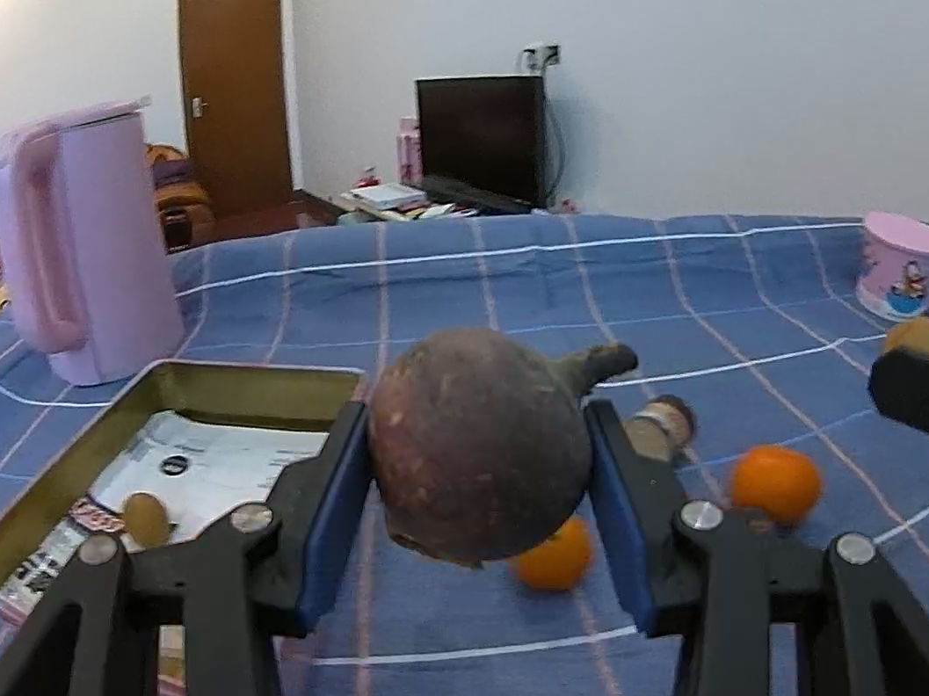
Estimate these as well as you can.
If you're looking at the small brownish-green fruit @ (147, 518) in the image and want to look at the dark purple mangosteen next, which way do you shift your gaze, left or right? right
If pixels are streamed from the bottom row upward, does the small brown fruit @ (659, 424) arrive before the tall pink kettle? yes
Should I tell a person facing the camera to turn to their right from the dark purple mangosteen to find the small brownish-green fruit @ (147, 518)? yes
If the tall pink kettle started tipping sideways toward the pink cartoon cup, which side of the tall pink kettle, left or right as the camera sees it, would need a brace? right
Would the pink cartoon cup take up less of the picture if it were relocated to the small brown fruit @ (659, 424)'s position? no
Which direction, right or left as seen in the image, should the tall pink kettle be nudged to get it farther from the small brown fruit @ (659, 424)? left
